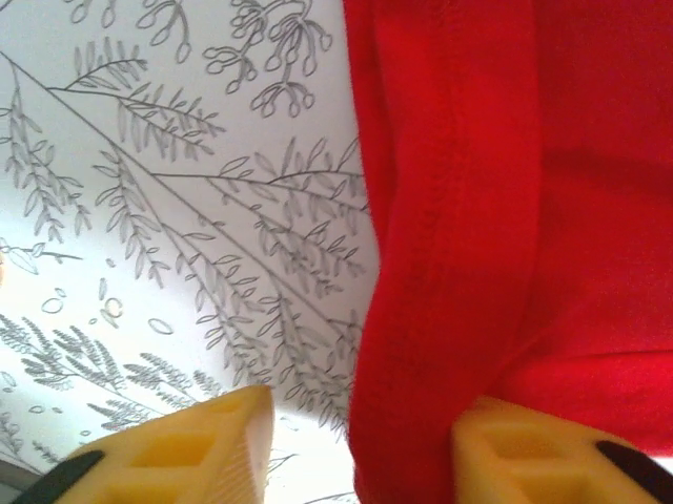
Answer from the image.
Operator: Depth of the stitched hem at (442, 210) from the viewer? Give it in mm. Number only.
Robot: 73
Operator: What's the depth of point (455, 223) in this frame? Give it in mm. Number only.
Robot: 73
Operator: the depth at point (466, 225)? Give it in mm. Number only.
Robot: 73
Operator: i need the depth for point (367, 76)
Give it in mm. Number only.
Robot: 92
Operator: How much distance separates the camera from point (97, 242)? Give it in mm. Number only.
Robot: 121
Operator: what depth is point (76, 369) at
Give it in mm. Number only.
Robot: 132
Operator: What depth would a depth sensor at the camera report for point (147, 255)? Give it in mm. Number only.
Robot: 117
